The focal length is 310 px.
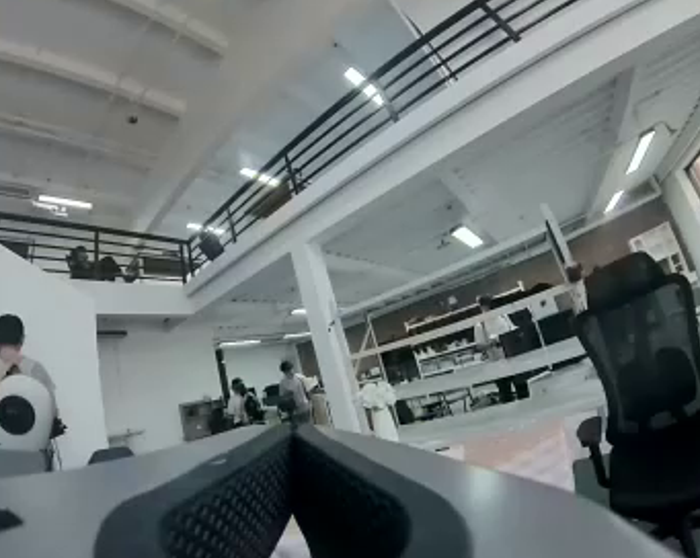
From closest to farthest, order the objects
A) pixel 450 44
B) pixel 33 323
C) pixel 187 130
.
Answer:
pixel 33 323, pixel 450 44, pixel 187 130

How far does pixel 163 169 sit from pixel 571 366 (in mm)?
7747

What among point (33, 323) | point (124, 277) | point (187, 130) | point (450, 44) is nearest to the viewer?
point (33, 323)

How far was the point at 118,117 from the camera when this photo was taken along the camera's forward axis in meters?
4.709

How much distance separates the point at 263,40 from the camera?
161.66 inches

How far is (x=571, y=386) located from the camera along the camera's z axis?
238.6 cm

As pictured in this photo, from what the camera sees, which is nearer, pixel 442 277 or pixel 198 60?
pixel 442 277

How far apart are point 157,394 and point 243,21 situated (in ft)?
22.029

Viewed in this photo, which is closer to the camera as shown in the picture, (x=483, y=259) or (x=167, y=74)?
(x=483, y=259)

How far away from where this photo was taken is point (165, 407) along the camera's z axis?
453.9cm

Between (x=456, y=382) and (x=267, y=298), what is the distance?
4.111 m

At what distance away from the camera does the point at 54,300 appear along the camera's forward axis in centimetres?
182.8

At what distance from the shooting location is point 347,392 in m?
2.845

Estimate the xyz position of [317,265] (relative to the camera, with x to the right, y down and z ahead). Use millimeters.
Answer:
(-344, -141, 3243)

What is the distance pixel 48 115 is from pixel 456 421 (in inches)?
322.20

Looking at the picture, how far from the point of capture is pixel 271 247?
3558 mm

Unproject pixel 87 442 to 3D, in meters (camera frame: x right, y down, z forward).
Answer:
(-1.977, 1.300, 1.714)

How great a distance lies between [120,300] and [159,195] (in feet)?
11.052

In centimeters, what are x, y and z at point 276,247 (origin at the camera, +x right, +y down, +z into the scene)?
(-85.3, -37.2, 350.3)

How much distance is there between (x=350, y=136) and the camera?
3.396 m

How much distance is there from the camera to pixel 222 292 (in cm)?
413.3

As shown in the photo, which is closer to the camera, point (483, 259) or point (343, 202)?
point (483, 259)

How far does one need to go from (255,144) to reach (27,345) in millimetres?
5789
